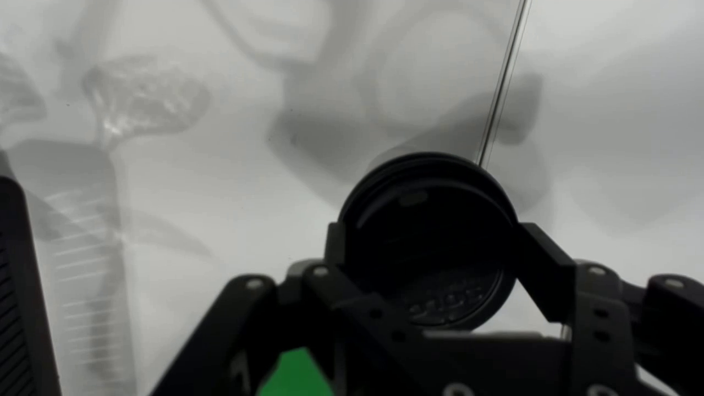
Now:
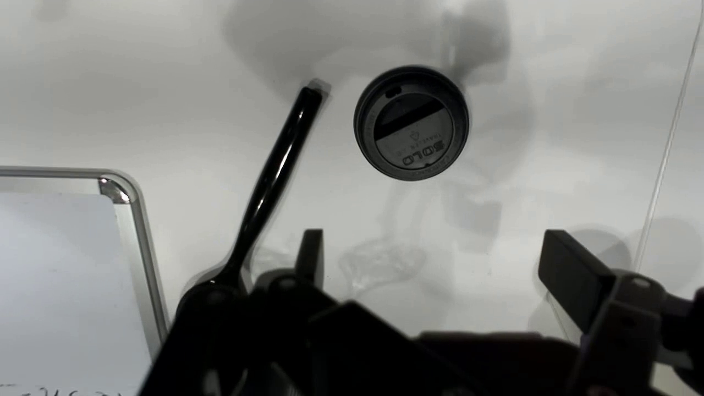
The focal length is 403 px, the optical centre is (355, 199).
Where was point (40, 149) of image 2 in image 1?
out of view
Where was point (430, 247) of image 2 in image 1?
[215, 84]
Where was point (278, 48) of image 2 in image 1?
out of view
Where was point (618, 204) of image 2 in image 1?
[462, 66]
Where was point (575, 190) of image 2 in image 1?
[409, 31]
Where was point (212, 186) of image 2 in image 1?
out of view
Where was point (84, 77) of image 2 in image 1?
out of view
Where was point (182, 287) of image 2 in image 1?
out of view
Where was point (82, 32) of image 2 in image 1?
out of view
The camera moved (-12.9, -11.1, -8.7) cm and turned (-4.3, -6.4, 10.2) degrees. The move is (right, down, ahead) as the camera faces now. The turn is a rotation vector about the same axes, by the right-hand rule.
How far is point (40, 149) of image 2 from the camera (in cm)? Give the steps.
In image 1: out of view, so can't triangulate
Depth ~ 30.1 cm
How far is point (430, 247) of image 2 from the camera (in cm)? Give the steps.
In image 1: (215, 84)
Lens distortion: small
Without the rotation = (215, 84) rotated by (4.3, 6.4, -10.2) degrees = (241, 78)
Shift in x = 241 - 430 = -189 px
Pixels from centre = 241 - 355 = -114 px
Depth = (focal length * move right - pixels from centre * move ahead) / shift = (403 * (-12.9) - (-114) * (-8.7)) / (-189) = (-5198.7 - 991.8) / (-189) = -6190.5 / (-189) = 32.8 cm
